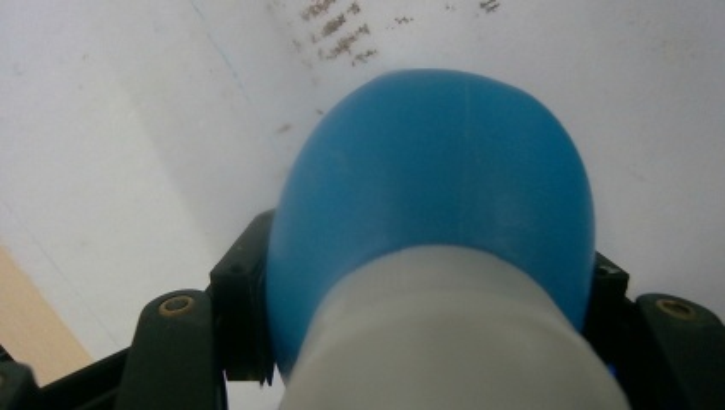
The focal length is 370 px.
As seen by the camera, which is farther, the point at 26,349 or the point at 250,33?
the point at 26,349

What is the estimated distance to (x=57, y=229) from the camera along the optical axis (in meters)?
0.243

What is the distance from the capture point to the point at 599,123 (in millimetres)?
201

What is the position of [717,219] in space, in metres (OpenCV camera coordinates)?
(0.207, 0.009, 0.214)

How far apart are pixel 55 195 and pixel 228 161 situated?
11.9cm

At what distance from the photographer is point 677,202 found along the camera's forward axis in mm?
212

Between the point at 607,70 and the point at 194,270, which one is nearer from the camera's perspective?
the point at 607,70

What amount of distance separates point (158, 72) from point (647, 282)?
0.318 metres

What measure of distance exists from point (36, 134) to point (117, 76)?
0.067 meters

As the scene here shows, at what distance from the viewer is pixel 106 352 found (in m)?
0.273

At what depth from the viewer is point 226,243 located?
0.238m

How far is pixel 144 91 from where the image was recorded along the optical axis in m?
0.211

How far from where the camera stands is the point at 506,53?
0.634 ft

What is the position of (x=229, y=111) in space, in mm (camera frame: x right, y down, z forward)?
(-75, -53, 211)

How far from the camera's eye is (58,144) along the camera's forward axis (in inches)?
8.81

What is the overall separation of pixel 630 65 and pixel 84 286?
363mm

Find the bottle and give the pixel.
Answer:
[436, 180]

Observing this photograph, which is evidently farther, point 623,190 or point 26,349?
point 26,349
